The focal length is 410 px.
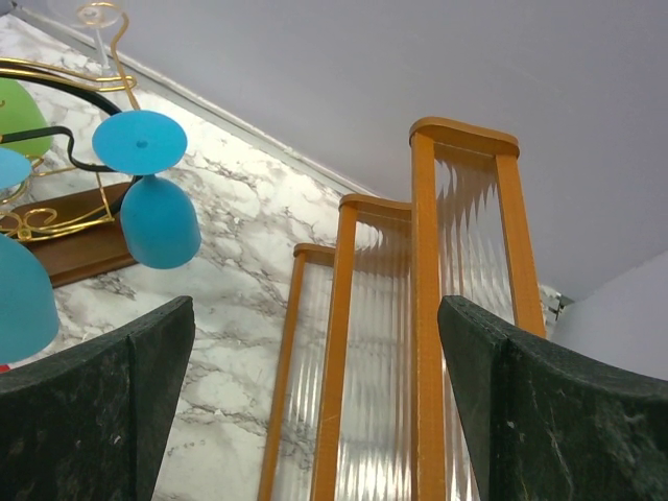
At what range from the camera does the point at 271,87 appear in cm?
66.0

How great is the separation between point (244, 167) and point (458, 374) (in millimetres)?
625

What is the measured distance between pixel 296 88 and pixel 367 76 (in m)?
0.128

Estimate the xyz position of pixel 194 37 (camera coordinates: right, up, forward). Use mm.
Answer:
(-227, 345, 654)

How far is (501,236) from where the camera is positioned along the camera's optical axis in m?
0.362

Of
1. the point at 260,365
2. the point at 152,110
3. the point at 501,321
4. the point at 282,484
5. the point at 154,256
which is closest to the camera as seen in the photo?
the point at 501,321

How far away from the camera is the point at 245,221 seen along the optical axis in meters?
0.644

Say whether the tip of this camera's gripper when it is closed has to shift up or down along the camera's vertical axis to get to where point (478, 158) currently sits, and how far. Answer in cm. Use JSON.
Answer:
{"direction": "up", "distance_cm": 11.0}

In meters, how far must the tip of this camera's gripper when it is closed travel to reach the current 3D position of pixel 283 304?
0.451

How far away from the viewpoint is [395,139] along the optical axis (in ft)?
2.053

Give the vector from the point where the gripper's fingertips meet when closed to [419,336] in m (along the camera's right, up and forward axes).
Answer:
(0.065, -0.041, 0.141)

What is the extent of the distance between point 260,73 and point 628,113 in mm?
504

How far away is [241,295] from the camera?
585 millimetres

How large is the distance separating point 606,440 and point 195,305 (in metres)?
0.558

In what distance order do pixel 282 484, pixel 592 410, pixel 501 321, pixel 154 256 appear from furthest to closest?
pixel 282 484 > pixel 154 256 > pixel 501 321 > pixel 592 410

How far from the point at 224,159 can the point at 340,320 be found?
1.314ft

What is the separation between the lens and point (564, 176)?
1.787ft

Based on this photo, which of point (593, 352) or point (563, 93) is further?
point (593, 352)

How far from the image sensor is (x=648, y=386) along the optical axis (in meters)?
0.065

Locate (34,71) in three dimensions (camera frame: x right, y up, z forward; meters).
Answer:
(-0.262, 0.158, 0.354)

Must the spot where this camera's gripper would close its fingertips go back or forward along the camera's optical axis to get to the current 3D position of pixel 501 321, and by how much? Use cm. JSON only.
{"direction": "back", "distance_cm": 3.6}

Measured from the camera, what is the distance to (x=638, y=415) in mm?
54

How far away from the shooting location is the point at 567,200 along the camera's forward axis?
570 millimetres

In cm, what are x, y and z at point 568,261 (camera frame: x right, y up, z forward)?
(37.1, -1.5, 65.2)

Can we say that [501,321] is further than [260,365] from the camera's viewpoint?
No

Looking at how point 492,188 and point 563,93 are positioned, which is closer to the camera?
point 492,188

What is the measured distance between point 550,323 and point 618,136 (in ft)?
1.100
